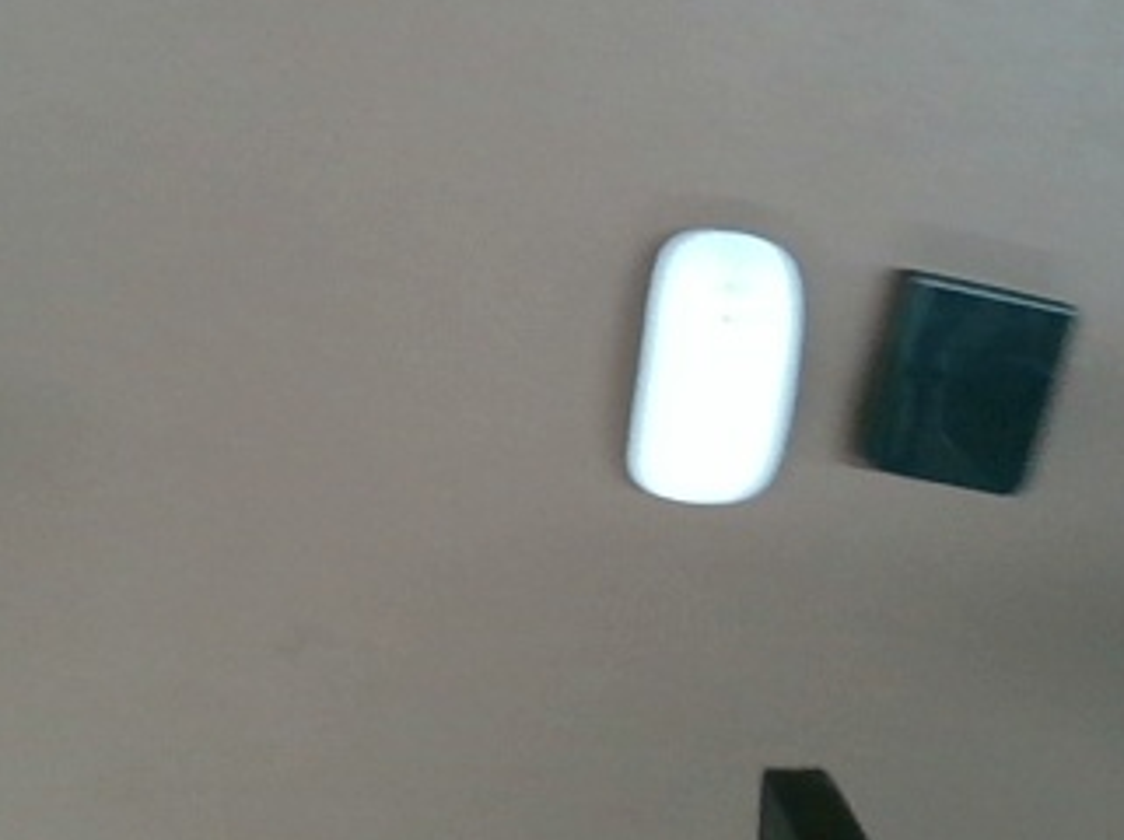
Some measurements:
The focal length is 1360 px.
Looking at a see-through print of this image from behind, is the mouse to the left or right of the phone?
Right
If the image were mirrored left-to-right, which side would the phone be on relative to the mouse, left or right?
Left
